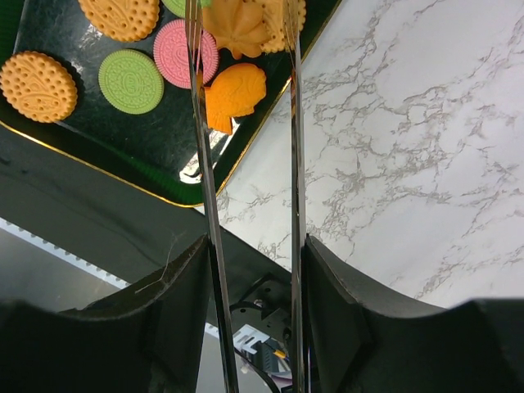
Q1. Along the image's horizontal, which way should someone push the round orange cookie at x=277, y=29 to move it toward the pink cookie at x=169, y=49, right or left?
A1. left

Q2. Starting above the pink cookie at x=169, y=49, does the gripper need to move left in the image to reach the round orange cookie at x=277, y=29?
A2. no

